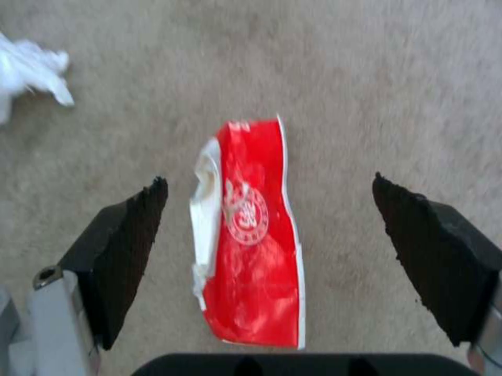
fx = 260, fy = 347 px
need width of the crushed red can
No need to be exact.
Measured across, the crushed red can comes to 10 cm.
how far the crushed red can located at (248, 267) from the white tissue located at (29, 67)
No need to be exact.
The 3D distance between the crushed red can located at (248, 267) and the white tissue located at (29, 67) comes to 29 cm.
